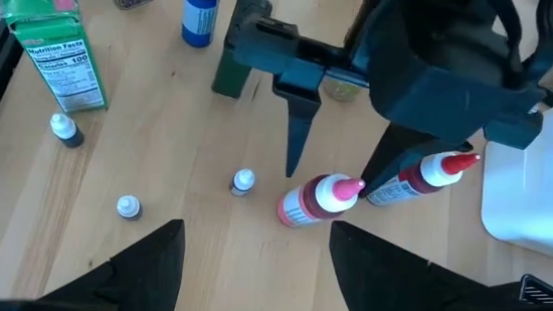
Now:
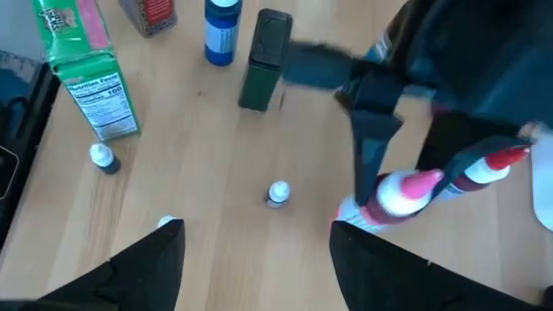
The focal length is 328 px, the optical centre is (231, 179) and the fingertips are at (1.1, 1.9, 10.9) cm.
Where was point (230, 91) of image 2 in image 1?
[205, 74]
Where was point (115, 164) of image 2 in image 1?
[77, 137]
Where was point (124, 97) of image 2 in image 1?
[90, 67]
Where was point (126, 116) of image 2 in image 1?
[92, 88]
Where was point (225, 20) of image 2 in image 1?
[205, 0]
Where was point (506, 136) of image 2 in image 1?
[448, 141]
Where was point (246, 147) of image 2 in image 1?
[216, 132]
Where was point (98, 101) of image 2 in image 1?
[60, 68]
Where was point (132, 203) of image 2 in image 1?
[92, 180]
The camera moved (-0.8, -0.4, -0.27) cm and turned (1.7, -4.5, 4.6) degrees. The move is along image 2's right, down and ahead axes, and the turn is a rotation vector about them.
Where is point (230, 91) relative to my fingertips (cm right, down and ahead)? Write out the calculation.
Same point in image 1: (205, 74)
Lens distortion: small
With the camera's turn undone = (205, 74) rotated by (-1.7, 4.5, -4.6) degrees = (223, 86)
Disparity in x = 223 - 230 = -7 px, too small to triangulate
Depth by eye: about 35.3 cm
Right of the camera = (x - centre x) * depth / focal length = (230 - 231) * 35.3 / 328 = -0.1 cm
Down from the camera = (y - centre y) * depth / focal length = (91 - 179) * 35.3 / 328 = -9.5 cm
From the fingertips = (right, down, depth) - fingertips = (-0.1, -9.5, 35.3) - (1.1, 1.9, 10.9) = (-1.2, -11.4, 24.4) cm
Between the fingers? no
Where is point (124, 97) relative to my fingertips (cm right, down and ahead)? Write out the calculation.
Same point in image 1: (90, 67)
Lens distortion: small
With the camera's turn undone = (90, 67) rotated by (-1.7, 4.5, -4.6) degrees = (113, 91)
Disparity in x = 113 - 124 = -11 px
Pixels from centre = 113 - 231 = -118 px
Depth = (focal length * move right - pixels from centre * move ahead) / disparity = (328 * (-0.8) - (-118) * (-0.27)) / (-11) = (-262.4 - 31.86) / (-11) = -294.26 / (-11) = 26.8 cm
Right of the camera = (x - centre x) * depth / focal length = (124 - 231) * 26.8 / 328 = -8.7 cm
Down from the camera = (y - centre y) * depth / focal length = (97 - 179) * 26.8 / 328 = -6.7 cm
From the fingertips = (right, down, depth) - fingertips = (-8.7, -6.7, 26.8) - (1.1, 1.9, 10.9) = (-9.8, -8.6, 15.9) cm
Between the fingers? no
